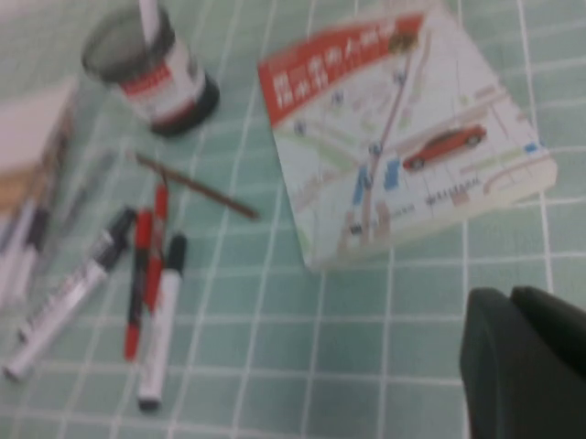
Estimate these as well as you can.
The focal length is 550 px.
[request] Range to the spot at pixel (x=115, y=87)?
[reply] 49.9 cm.
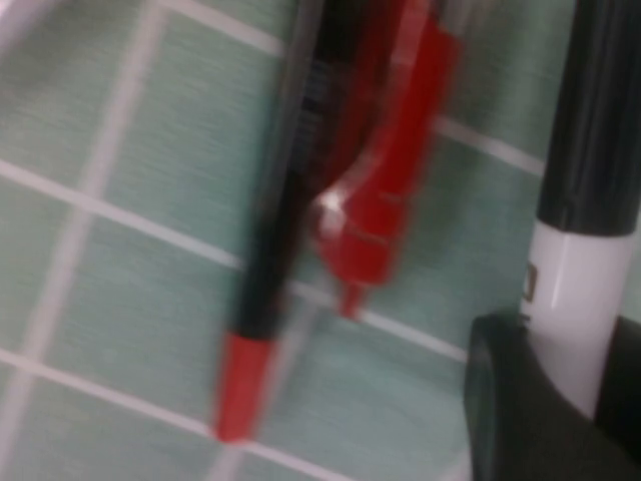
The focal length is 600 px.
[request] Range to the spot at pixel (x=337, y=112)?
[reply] 10.6 cm.
